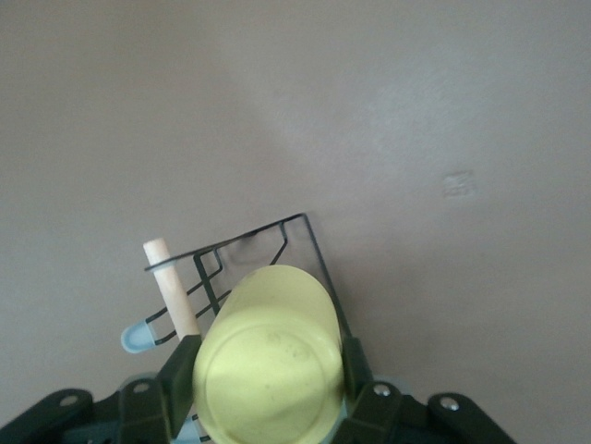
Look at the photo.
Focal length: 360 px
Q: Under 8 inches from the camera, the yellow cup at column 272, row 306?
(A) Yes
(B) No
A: A
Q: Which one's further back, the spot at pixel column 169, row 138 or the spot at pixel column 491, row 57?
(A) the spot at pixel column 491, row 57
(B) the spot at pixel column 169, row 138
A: B
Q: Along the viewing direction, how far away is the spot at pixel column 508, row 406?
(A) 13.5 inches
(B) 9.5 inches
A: A
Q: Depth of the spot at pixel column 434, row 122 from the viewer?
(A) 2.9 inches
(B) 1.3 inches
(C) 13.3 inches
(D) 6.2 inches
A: C
